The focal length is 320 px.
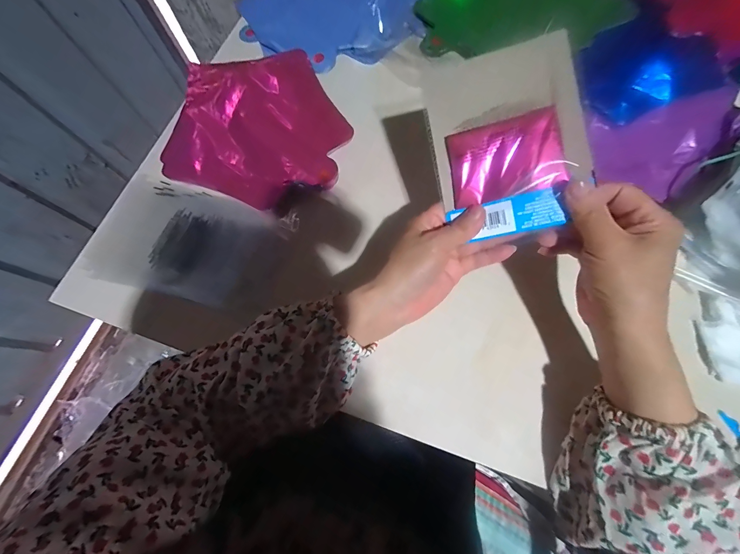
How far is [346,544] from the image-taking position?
26.1cm

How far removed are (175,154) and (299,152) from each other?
16.6 centimetres

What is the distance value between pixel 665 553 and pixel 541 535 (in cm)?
36.0

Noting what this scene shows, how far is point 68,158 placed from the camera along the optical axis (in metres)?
0.910

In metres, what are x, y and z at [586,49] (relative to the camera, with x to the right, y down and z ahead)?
(0.303, -0.319, 0.442)

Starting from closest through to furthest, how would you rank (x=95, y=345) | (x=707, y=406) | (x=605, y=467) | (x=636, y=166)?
(x=605, y=467), (x=707, y=406), (x=636, y=166), (x=95, y=345)

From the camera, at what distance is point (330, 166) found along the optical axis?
1.259 feet

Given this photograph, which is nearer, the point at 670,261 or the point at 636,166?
the point at 670,261

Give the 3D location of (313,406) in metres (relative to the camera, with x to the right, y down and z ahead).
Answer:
(-0.049, 0.112, 0.273)

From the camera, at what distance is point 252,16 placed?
19.78 inches

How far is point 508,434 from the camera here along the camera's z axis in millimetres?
297

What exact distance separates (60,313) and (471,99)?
136.7cm

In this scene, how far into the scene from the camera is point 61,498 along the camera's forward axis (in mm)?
191

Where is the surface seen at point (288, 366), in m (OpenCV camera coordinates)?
(-0.063, 0.069, 0.244)

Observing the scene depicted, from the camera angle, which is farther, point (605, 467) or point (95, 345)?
point (95, 345)

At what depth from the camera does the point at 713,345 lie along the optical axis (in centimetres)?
30.3

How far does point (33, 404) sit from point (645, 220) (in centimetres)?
153.9

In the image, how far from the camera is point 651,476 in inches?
8.53

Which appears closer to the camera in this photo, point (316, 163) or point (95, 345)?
point (316, 163)

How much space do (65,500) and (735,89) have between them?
77.5 cm

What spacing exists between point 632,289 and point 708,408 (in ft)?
0.646

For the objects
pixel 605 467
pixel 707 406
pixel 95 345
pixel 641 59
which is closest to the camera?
pixel 605 467

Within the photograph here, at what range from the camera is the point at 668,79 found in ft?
1.353
